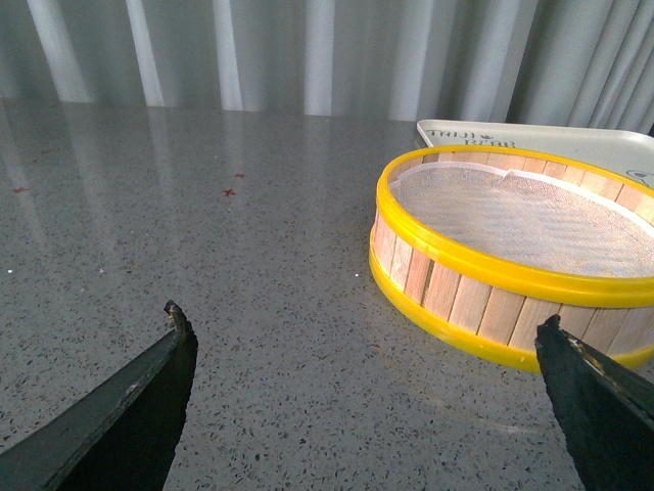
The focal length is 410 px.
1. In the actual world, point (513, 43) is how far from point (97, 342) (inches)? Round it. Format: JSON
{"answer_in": 28}
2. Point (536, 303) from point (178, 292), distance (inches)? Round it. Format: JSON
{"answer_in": 9}
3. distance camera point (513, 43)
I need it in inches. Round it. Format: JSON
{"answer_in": 25}
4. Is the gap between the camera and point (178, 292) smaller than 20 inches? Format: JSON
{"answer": true}
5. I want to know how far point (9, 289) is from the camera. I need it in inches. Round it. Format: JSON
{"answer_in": 11}
